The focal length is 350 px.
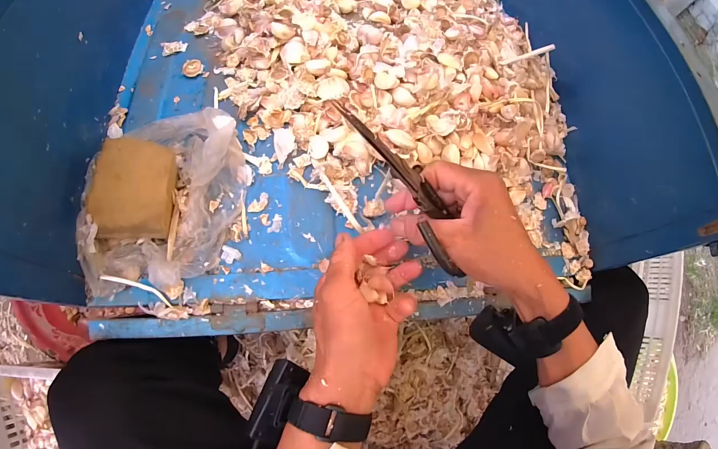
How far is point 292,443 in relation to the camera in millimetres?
198

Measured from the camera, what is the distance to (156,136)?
12.31 inches

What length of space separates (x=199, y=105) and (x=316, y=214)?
196 millimetres

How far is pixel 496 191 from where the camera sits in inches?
9.38

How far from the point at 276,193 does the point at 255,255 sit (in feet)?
0.22

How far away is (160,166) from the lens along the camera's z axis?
0.28m

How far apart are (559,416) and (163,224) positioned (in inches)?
15.64

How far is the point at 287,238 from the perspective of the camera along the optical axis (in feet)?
1.08

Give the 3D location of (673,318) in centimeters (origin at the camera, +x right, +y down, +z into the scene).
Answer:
(77.1, 19.8, 55.5)

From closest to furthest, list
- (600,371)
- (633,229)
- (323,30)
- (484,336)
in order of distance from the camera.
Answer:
(600,371)
(484,336)
(633,229)
(323,30)

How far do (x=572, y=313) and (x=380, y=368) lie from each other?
15.7 cm

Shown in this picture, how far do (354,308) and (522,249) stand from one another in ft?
0.42

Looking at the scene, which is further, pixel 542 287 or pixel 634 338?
pixel 634 338

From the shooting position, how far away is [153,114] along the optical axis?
1.136 ft

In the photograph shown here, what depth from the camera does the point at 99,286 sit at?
263mm

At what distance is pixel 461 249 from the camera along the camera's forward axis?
241 mm

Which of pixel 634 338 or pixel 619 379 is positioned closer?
pixel 619 379

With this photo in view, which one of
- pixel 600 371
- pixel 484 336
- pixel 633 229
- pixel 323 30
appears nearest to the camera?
pixel 600 371

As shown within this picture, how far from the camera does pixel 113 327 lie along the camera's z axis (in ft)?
0.89

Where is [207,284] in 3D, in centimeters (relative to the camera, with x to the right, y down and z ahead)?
(-14.2, 5.4, 30.0)

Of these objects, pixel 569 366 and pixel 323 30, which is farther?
pixel 323 30

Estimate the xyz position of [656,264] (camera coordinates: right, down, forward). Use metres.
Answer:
(0.787, 0.078, 0.657)

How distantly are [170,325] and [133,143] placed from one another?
0.18 meters
